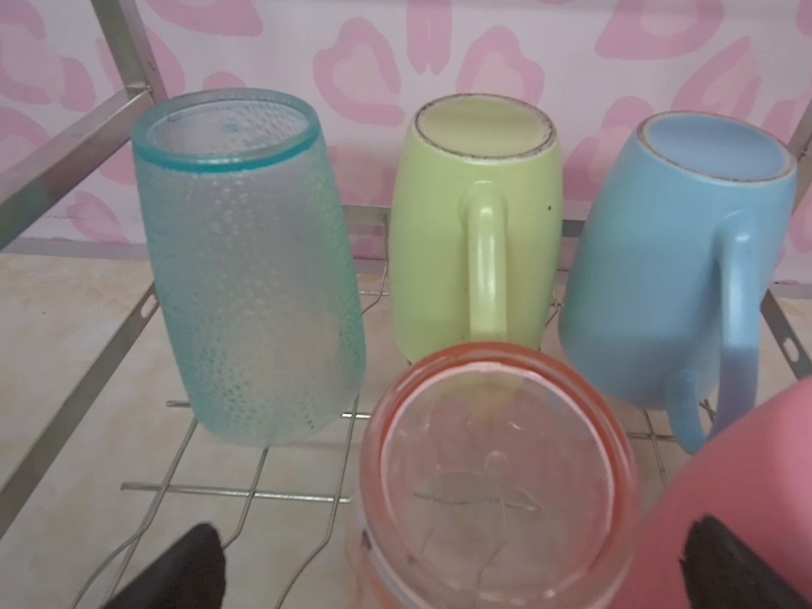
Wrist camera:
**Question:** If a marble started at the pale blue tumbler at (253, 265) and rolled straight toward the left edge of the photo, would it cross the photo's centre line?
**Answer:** no

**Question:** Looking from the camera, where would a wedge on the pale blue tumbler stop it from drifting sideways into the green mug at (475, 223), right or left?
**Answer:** right

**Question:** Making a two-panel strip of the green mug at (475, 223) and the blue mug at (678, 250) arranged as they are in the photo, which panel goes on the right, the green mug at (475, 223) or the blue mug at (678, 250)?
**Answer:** the blue mug

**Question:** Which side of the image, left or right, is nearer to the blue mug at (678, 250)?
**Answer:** right

